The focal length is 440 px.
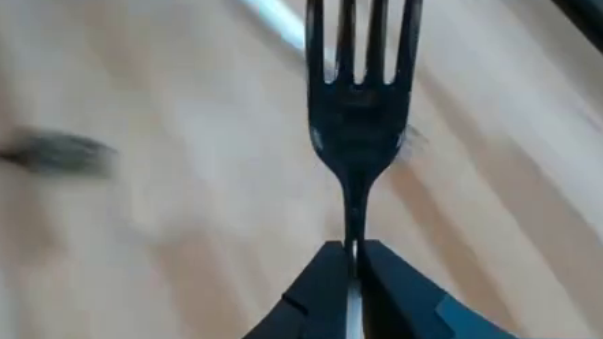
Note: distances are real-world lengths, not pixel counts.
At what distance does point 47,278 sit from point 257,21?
200 mm

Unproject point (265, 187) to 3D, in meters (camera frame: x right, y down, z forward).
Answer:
(-0.020, 0.011, 0.250)

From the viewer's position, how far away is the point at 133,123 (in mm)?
278

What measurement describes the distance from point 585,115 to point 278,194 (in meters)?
0.173

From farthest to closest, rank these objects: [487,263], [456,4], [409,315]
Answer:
1. [456,4]
2. [487,263]
3. [409,315]

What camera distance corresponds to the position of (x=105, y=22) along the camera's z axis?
0.310 m

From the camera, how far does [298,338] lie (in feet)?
0.198

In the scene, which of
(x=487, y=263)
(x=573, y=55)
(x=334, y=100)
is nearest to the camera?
(x=334, y=100)

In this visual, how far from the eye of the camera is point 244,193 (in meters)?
0.251

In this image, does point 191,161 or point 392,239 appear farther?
point 191,161

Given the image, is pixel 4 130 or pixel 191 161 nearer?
pixel 191 161

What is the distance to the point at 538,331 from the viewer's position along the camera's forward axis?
0.670ft

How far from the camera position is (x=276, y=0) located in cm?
29.3

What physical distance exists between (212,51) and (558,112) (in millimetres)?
209

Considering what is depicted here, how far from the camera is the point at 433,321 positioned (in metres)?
0.064

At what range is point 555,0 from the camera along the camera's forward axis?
26.0 cm

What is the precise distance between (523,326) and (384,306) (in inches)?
6.60

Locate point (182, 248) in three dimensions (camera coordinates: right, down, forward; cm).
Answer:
(-6.6, 4.4, 24.6)

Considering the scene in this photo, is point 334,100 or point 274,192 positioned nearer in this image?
point 334,100

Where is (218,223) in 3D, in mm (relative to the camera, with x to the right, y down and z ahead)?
(-46, 30, 248)

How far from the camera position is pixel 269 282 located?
9.14 inches

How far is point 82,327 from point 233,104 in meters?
0.151
